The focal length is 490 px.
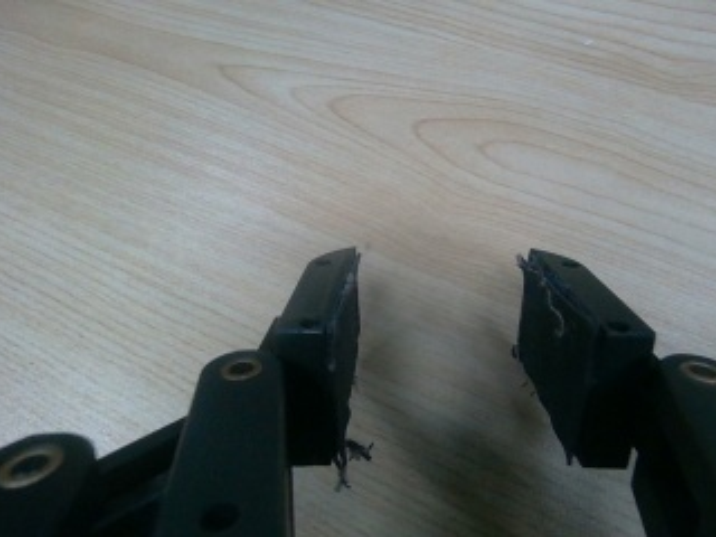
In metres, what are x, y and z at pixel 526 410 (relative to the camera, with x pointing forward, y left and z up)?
(0.105, -0.037, -0.031)

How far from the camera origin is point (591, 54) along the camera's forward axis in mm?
160

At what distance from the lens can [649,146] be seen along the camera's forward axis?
0.450 ft

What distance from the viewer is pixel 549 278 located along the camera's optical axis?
0.273 feet

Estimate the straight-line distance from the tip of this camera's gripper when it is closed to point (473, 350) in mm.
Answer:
16

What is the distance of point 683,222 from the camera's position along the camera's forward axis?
4.85 inches

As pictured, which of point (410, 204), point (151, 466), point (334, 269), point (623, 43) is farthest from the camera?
point (623, 43)

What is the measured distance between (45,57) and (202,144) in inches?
3.34

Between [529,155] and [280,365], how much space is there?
4.13 inches

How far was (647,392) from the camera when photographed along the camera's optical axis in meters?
0.066

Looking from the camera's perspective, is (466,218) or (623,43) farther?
(623,43)

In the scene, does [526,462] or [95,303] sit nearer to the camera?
[526,462]

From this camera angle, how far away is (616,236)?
0.406 feet

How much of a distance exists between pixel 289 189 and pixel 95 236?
5.6cm

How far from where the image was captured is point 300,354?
7.2cm

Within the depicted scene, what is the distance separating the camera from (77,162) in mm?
158

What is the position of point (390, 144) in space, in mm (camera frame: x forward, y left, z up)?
(148, -10, 38)

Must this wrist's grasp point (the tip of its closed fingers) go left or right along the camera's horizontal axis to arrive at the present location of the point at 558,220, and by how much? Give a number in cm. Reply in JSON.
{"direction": "right", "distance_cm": 3.7}

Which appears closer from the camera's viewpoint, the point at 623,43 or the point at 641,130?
the point at 641,130

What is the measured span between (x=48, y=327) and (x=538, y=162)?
140mm

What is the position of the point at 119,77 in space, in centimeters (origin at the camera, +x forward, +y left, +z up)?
(17.8, 8.4, 6.8)

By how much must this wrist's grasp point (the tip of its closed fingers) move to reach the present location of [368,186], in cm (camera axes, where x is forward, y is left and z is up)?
(2.9, 1.4, 3.0)

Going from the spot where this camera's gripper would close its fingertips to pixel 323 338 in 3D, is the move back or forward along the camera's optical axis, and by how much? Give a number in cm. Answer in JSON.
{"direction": "back", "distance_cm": 4.1}

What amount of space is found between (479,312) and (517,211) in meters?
0.033

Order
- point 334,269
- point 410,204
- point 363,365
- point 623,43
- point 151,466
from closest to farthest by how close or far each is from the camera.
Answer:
1. point 151,466
2. point 334,269
3. point 363,365
4. point 410,204
5. point 623,43

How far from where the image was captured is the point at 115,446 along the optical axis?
0.106m
